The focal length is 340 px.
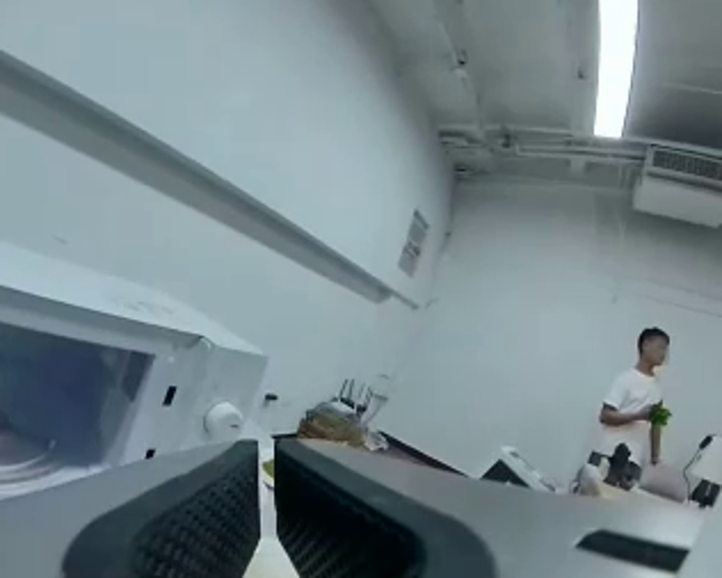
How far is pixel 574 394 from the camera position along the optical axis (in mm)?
2887

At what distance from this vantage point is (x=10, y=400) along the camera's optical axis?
29.4 centimetres

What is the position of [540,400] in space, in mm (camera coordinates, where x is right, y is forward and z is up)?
(1603, 2997, -966)

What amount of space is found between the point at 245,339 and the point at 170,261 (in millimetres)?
694

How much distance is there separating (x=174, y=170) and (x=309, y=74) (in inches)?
36.40

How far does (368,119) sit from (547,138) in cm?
168.6

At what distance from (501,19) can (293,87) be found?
1.636 m

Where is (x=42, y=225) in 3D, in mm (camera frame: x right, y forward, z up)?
(-1118, 881, 231)

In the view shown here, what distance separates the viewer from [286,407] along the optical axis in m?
2.402

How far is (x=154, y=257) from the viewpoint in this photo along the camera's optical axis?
4.321 feet

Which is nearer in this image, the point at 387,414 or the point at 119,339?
the point at 119,339

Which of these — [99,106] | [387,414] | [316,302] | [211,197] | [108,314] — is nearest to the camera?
[108,314]

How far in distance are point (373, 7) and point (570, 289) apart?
9.228 ft

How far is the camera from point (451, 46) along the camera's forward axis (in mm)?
2100

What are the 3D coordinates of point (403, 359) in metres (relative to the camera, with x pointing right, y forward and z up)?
(0.452, 3.693, -0.738)

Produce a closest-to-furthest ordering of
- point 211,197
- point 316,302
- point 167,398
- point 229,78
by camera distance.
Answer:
point 167,398 → point 229,78 → point 211,197 → point 316,302

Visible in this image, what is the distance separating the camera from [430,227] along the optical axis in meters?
3.472

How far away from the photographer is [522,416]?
9.939 ft

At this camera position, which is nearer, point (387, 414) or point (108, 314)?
point (108, 314)

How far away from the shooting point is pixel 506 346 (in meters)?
3.269

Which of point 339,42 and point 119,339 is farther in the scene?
point 339,42

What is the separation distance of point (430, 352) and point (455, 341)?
276mm

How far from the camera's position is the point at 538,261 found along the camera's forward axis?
10.937 feet
